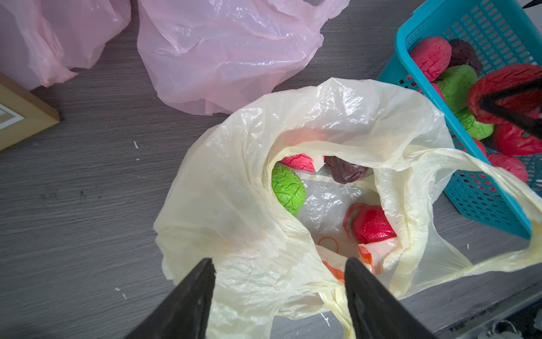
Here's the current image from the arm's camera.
**Which one is more distant from the lens: the spot at pixel (x=135, y=222) or the spot at pixel (x=384, y=90)?
1. the spot at pixel (x=384, y=90)
2. the spot at pixel (x=135, y=222)**
2. the spot at pixel (x=135, y=222)

**For this image, determine the depth of the spot at pixel (x=470, y=130).
1. 205mm
2. 469mm
3. 310mm**
3. 310mm

**Between the spot at pixel (x=288, y=57) and the spot at pixel (x=132, y=76), which is at greater depth?
1. the spot at pixel (x=288, y=57)
2. the spot at pixel (x=132, y=76)**
2. the spot at pixel (x=132, y=76)

**how far away is the spot at pixel (x=83, y=320) from the camera in this shot
1. 439mm
2. 205mm**
2. 205mm

